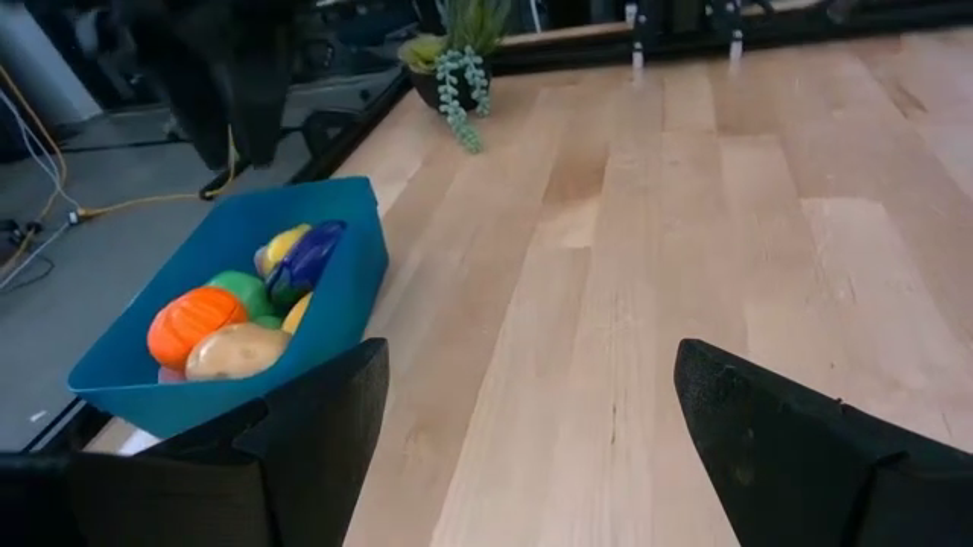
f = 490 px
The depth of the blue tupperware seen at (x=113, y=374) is 26.9 cm.
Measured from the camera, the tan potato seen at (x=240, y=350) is 24.7 cm away.
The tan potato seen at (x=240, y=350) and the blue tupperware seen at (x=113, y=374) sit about 8.8 cm from each other.
